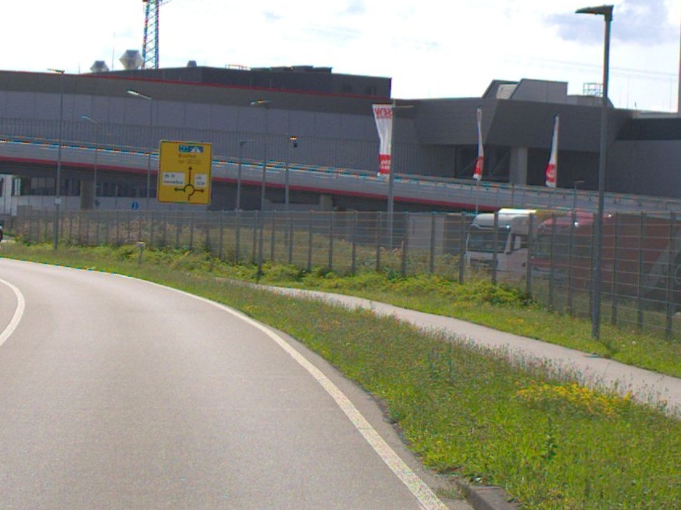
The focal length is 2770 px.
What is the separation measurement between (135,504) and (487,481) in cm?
219

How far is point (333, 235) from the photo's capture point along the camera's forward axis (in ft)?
255

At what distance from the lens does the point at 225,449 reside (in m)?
18.6

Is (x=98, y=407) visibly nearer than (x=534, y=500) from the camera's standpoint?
No

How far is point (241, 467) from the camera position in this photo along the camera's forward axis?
56.3ft

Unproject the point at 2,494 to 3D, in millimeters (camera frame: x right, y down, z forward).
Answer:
(-1856, 1306, 15103)

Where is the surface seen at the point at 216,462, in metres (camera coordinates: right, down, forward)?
(-0.79, 1.31, 17.52)

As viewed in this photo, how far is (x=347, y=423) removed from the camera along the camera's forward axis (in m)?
21.2

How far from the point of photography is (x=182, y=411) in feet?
71.6

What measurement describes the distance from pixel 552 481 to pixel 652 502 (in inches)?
38.1

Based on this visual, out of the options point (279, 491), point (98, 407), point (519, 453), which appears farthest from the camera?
point (98, 407)

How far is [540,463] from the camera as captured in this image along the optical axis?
53.6ft

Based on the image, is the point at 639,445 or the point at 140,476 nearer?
the point at 140,476

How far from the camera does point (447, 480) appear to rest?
16.6 meters

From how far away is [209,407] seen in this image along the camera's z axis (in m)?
22.2

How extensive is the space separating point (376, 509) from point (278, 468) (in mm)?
2227

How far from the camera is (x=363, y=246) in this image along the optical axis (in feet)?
244

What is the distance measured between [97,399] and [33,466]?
606 centimetres

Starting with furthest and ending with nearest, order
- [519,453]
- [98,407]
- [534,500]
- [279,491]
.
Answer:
[98,407]
[519,453]
[279,491]
[534,500]

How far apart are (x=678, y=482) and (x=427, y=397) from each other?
787 centimetres

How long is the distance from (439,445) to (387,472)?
1876mm

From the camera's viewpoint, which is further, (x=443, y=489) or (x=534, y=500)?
(x=443, y=489)

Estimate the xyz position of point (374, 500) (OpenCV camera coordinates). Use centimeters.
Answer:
(19, 135, 1535)
